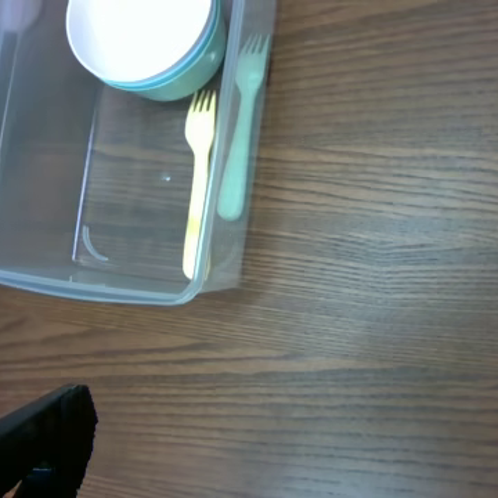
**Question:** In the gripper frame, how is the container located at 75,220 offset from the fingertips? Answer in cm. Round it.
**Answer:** 20 cm to the left, then 7 cm down, then 30 cm forward

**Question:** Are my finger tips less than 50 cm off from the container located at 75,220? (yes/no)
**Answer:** yes

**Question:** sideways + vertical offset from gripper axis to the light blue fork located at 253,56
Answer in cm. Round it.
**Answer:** 4 cm to the left, then 6 cm up

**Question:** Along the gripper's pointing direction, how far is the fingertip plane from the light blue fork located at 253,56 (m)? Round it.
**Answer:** 0.29 m

